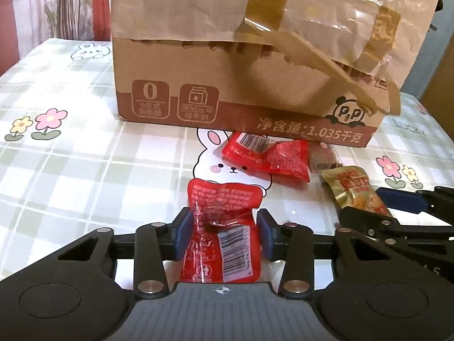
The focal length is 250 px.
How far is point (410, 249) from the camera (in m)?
0.102
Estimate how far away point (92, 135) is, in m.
0.219
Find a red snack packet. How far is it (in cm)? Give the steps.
Location: (258, 153)
Endpoints: (228, 142), (307, 161)
Apparent size = sqrt((307 - 228)^2 + (161 - 142)^2) = 81 px
Real size: about 7.8 cm
Depth = focal length * real size / apparent size = 250 * 7.8 / 81 = 24.1 cm
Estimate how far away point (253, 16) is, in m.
0.165
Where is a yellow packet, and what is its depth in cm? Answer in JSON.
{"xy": [350, 186], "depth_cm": 20.7}
